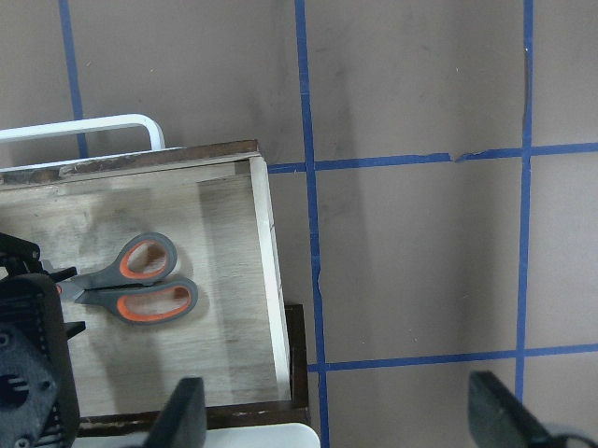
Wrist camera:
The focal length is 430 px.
how far apart pixel 298,432 and the drawer at 266,262
Use centimeters.

Around 12.1 cm

What's the z-distance of the drawer at 266,262 from the camera? Use centimeters.

Around 32.9 cm

Out of pixel 539,174 and pixel 234,302, which is closer in?

Pixel 234,302

Along the camera's viewing axis, how much farther is the scissors at 140,280 than pixel 298,432? Use centimeters.

Around 7.1 cm

Is pixel 126,373 out past 20 cm from the camera? Answer yes or no.

Yes

What's the z-distance of pixel 569,311 from the camera? Use centimeters.

Around 51.0 cm

Depth reading at pixel 120,137? Use centimeters.

Around 46.8 cm

